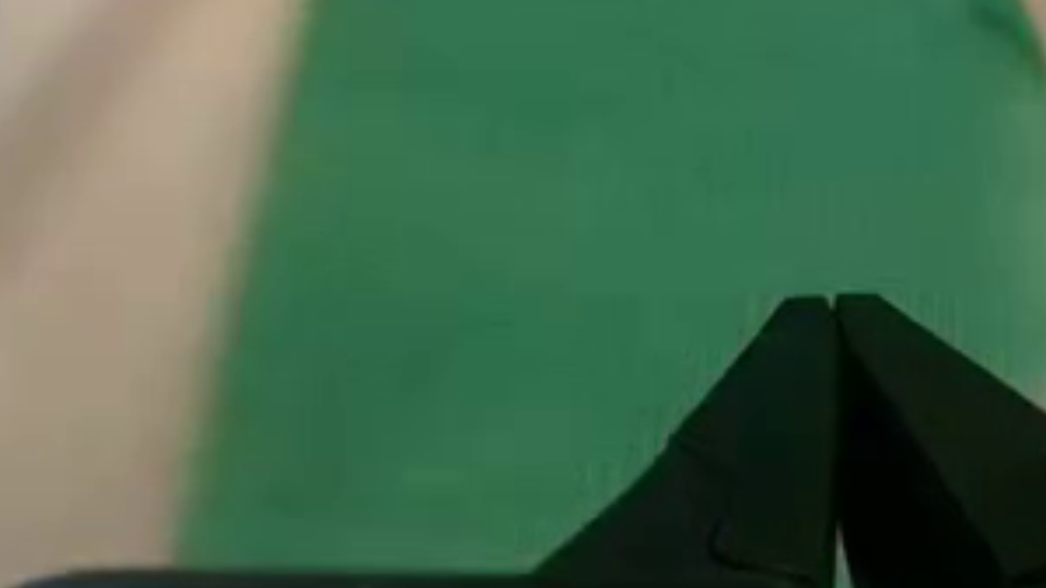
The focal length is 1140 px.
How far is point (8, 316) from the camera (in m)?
0.12
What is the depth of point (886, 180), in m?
0.14
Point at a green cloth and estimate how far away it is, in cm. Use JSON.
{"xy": [676, 89], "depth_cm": 14.0}
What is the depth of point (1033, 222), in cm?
15.4
